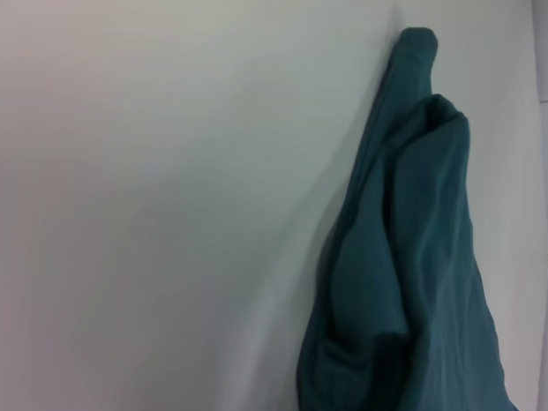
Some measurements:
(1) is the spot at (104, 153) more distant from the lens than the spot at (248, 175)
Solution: no
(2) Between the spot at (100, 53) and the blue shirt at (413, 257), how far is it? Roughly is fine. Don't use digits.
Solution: five inches
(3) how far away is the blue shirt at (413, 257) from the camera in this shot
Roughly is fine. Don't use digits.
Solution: eight inches
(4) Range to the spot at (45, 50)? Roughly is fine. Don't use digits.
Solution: four inches
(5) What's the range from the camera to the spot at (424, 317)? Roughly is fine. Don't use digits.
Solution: eight inches
